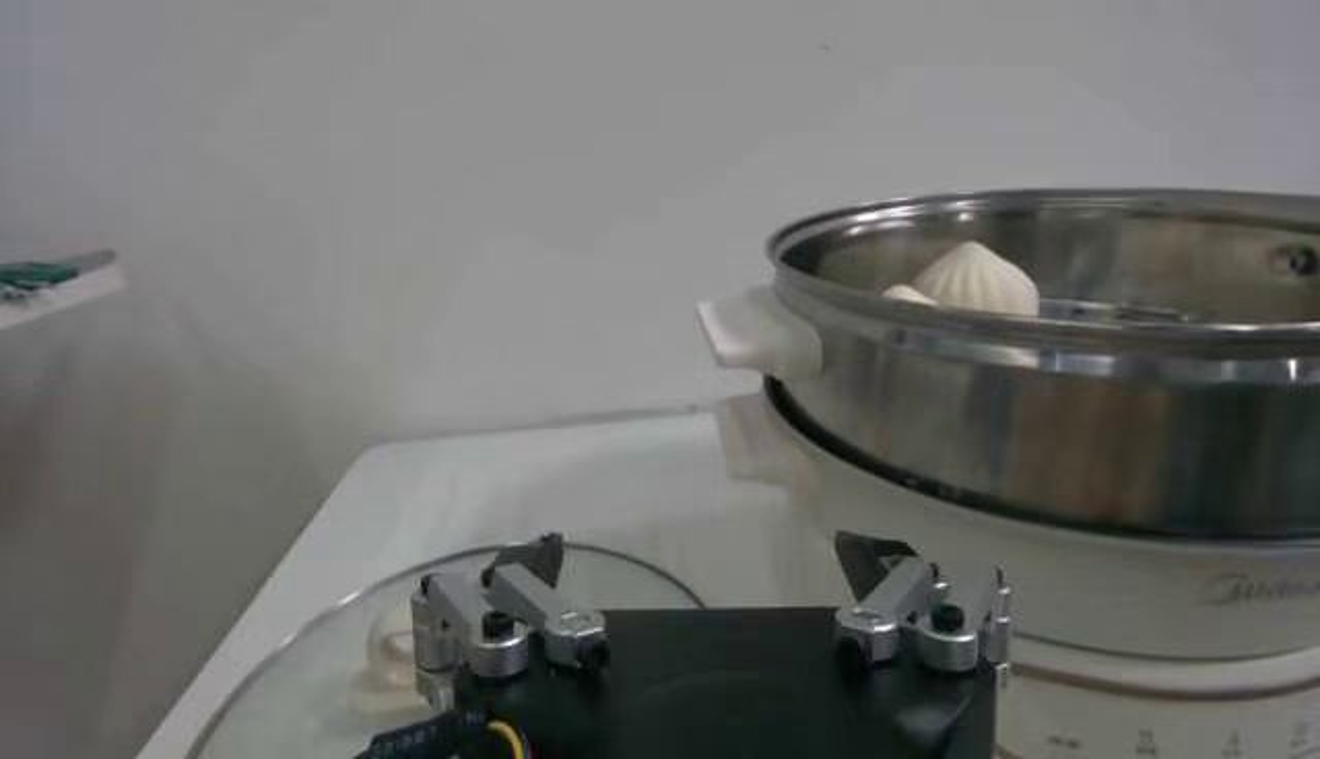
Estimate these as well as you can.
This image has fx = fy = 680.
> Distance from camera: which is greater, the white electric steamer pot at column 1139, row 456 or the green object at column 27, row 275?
The green object.
